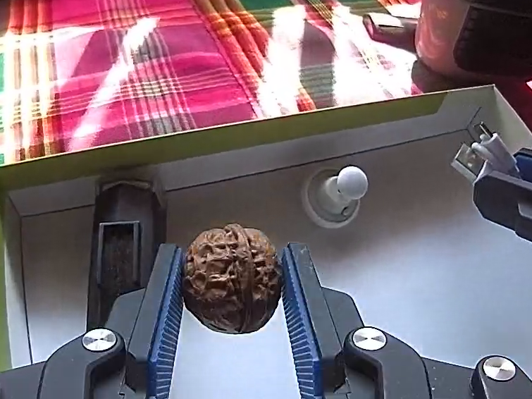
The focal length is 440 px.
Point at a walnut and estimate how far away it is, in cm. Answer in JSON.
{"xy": [233, 285], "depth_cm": 10.6}
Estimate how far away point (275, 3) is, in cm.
29.3
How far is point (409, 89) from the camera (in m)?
0.245
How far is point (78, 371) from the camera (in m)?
0.067
